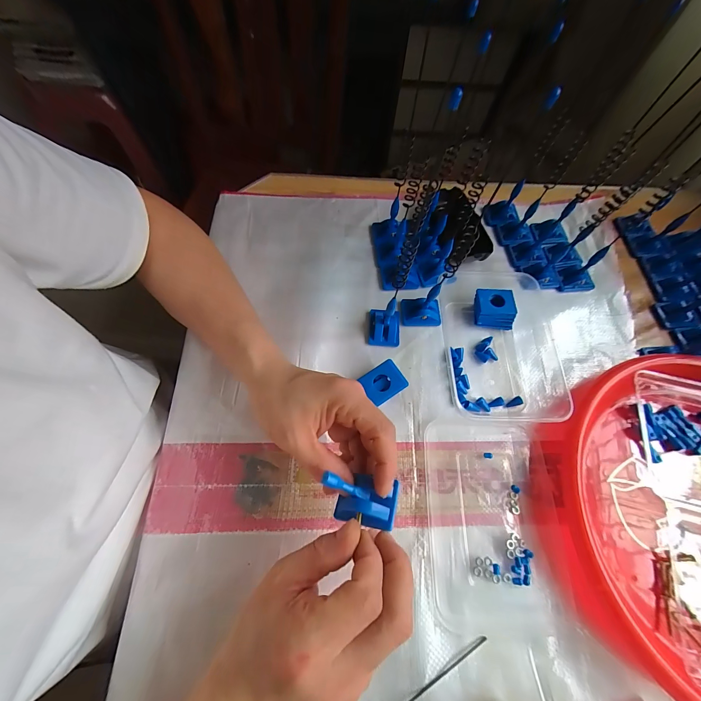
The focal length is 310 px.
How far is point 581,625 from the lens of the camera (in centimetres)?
25.6

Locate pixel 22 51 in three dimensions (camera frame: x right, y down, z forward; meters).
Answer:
(-0.997, -0.912, 0.940)

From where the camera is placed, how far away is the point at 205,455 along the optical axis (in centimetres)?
29.0

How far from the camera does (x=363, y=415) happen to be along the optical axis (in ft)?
0.713

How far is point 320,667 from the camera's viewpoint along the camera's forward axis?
15.3 centimetres

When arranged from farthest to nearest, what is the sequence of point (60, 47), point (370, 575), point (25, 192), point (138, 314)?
1. point (60, 47)
2. point (138, 314)
3. point (25, 192)
4. point (370, 575)

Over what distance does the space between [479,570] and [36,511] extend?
12.45 inches

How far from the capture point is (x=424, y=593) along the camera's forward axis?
10.19 inches

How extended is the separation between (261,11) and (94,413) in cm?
88.8

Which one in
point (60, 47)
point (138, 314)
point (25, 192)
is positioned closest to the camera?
point (25, 192)

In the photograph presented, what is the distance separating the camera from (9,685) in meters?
0.167

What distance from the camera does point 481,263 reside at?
395mm

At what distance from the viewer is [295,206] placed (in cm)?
42.4

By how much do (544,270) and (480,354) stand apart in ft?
0.473

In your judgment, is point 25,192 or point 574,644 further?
point 574,644

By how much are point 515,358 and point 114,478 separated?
400 mm

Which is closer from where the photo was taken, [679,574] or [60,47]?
[679,574]

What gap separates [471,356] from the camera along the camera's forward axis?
35.0 centimetres

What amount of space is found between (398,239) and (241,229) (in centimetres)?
20.4

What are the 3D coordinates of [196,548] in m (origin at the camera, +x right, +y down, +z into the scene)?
(-0.129, 0.166, 0.259)

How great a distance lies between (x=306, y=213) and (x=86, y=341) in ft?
0.972

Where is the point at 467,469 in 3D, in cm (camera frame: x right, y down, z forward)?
(11.3, 11.6, 30.0)
